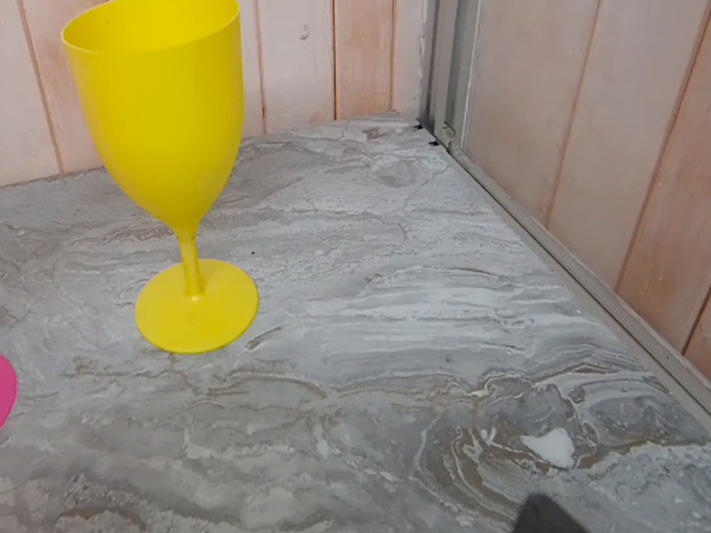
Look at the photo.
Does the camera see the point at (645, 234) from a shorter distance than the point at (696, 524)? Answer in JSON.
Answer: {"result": false}
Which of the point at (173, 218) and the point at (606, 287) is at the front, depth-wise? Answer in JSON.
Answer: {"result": "point at (173, 218)"}
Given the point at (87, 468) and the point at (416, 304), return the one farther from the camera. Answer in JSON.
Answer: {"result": "point at (416, 304)"}
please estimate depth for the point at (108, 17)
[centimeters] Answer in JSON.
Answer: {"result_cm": 27.4}
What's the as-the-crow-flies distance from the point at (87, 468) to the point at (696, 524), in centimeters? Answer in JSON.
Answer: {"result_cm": 25.8}
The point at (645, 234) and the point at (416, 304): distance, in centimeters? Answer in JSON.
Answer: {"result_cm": 16.1}
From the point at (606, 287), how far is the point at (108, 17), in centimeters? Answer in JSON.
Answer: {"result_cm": 36.8}
